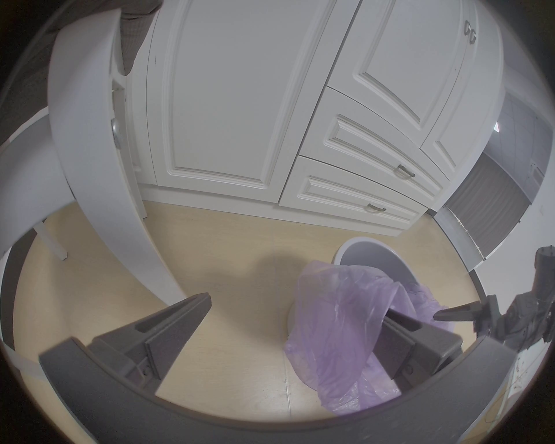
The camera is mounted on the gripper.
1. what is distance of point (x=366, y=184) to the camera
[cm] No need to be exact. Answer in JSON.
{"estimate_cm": 46}
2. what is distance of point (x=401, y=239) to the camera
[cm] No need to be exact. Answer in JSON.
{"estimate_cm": 78}
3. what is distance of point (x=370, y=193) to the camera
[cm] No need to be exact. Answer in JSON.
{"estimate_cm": 49}
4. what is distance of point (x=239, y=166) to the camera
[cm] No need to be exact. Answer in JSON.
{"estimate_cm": 39}
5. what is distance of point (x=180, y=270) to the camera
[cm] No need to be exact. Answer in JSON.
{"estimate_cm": 34}
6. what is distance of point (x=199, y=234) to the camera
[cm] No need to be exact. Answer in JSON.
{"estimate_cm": 43}
